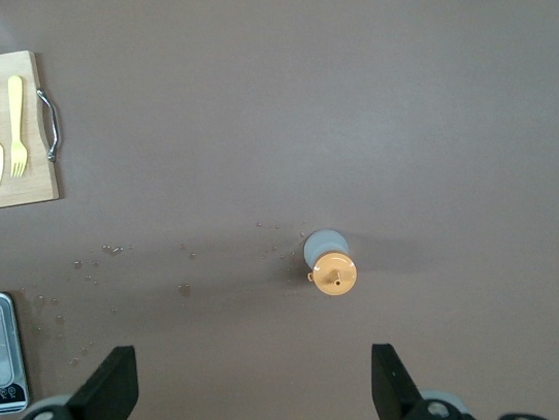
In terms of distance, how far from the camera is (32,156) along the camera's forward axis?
63.9cm

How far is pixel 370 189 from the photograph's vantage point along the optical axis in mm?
634

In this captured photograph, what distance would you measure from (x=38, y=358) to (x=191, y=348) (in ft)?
0.87

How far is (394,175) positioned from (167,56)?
1.343 feet

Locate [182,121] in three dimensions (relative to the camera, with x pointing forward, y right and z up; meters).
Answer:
(0.641, -0.157, 0.143)

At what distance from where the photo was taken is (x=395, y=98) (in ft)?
2.04

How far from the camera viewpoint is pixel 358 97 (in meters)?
0.62

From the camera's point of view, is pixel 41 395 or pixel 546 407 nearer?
pixel 546 407

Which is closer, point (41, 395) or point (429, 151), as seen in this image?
point (429, 151)

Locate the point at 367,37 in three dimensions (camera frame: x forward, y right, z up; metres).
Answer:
(0.617, 0.138, 0.269)

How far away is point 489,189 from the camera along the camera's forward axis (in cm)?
62.3

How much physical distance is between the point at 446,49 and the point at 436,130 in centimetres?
12.6

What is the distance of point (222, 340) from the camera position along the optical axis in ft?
2.17

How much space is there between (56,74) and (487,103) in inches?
27.22

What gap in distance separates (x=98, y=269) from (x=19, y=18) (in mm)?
430

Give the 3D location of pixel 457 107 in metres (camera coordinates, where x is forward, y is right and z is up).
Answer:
(0.617, 0.278, 0.160)

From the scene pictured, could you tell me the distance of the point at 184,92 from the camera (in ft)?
2.09

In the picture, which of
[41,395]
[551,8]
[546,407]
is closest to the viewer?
[551,8]

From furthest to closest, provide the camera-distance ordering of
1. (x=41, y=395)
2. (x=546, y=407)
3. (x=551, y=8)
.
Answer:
(x=41, y=395)
(x=546, y=407)
(x=551, y=8)

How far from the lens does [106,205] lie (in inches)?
25.86

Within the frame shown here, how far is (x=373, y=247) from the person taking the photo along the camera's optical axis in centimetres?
64.0

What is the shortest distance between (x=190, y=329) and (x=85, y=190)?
11.35 inches
